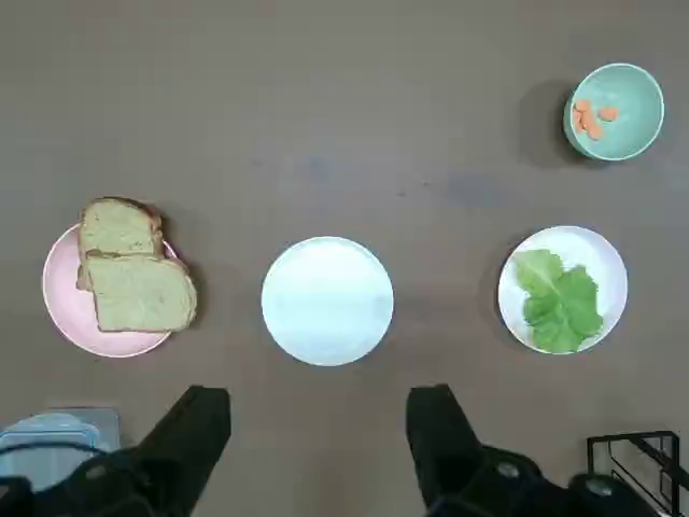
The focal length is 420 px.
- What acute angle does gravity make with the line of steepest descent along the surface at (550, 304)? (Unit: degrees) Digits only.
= 71
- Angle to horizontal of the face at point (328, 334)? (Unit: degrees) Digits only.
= 1
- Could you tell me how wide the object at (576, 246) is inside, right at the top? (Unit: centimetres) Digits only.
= 17
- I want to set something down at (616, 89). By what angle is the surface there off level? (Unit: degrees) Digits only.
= 47
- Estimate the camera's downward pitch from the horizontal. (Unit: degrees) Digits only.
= 84
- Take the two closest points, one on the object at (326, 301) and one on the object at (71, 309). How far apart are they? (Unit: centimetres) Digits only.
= 13
